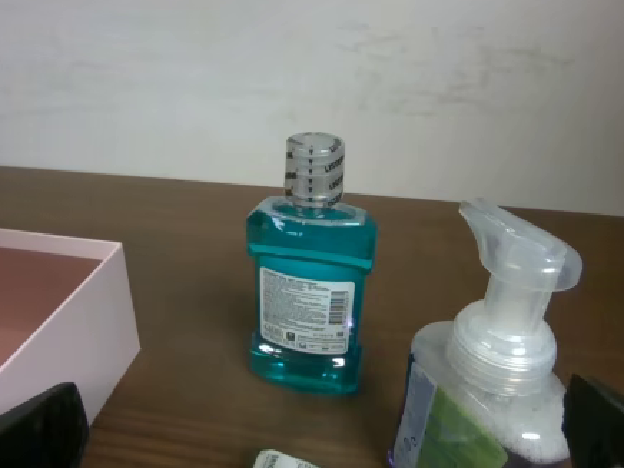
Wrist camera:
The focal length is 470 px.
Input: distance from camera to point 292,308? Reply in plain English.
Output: Approximately 11.2 in.
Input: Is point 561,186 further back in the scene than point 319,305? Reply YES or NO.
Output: YES
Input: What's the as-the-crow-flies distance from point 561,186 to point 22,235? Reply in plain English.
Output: Around 23.6 in.
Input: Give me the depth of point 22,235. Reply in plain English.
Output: 12.2 in, roughly.
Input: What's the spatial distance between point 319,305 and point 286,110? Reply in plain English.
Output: Straight line: 14.4 in.
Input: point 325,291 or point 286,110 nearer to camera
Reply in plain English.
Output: That would be point 325,291.
